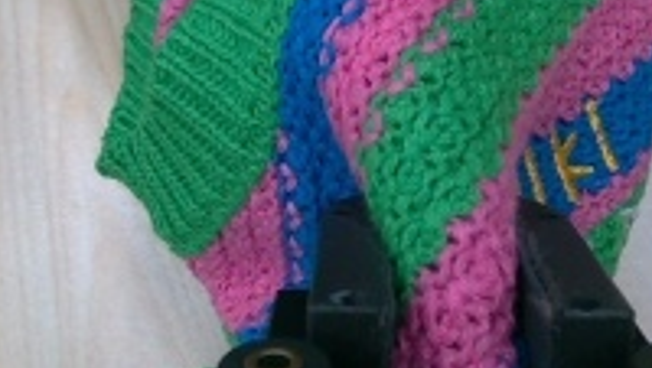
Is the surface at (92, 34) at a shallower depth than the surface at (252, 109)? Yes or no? no
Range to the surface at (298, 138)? 4.1 in
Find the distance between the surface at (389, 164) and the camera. 3.5 in
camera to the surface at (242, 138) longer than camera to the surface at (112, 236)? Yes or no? no
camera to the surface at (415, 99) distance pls 3.6 in
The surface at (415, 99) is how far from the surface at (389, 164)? 0.4 in
